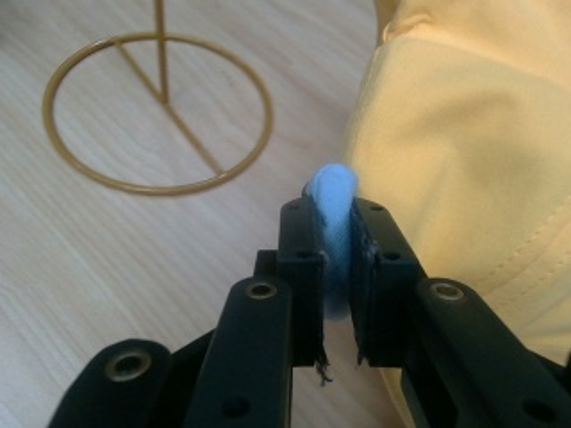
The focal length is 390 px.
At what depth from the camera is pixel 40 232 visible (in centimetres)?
22.5

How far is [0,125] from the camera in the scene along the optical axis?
0.255 m

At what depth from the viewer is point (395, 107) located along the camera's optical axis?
13.4 centimetres

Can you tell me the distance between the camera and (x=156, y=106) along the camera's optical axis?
289mm

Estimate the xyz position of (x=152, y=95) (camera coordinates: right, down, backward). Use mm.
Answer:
(-100, -89, -293)

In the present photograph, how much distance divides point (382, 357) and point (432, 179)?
8.0 centimetres

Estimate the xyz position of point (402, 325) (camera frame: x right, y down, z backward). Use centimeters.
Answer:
(2.4, 2.3, -7.9)

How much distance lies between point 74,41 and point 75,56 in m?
0.020

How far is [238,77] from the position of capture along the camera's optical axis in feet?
1.051

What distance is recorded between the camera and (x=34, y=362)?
7.57 inches

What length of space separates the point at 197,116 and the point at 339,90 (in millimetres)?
128

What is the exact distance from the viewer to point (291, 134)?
0.986 feet

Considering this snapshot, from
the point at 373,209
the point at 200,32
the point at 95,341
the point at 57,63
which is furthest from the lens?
the point at 200,32

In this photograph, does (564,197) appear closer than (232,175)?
Yes

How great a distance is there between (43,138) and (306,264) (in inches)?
9.81

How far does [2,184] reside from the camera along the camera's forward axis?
235 mm

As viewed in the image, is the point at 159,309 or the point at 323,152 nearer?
the point at 159,309

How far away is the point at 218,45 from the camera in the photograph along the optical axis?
13.16 inches

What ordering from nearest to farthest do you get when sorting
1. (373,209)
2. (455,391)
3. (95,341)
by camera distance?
1. (455,391)
2. (373,209)
3. (95,341)

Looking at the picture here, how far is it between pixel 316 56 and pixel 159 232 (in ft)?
0.726

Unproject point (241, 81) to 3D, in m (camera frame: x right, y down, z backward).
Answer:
(-0.036, -0.109, -0.319)

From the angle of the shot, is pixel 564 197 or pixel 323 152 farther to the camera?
pixel 323 152

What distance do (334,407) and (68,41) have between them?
0.324 metres
